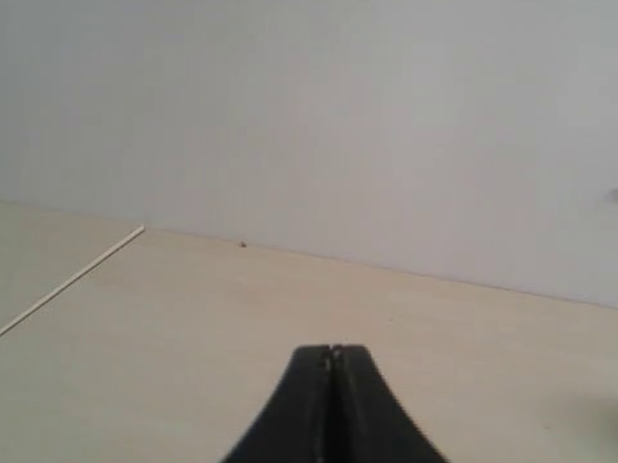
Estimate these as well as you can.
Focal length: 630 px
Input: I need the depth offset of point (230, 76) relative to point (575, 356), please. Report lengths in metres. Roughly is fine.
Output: 0.09 meters farther.
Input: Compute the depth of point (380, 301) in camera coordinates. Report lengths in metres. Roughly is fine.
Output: 0.64 meters from the camera.
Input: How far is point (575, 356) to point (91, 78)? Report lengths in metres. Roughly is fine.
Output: 0.57 meters or so.
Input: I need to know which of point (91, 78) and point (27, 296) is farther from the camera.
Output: My answer is point (91, 78).
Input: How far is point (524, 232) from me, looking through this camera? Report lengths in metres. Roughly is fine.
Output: About 0.66 meters from the camera.
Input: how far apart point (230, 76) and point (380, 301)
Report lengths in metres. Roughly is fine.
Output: That's roughly 0.28 meters.
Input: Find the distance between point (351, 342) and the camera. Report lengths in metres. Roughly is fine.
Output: It's roughly 0.57 meters from the lens.
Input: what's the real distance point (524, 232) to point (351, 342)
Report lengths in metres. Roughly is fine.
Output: About 0.23 meters, straight-line.
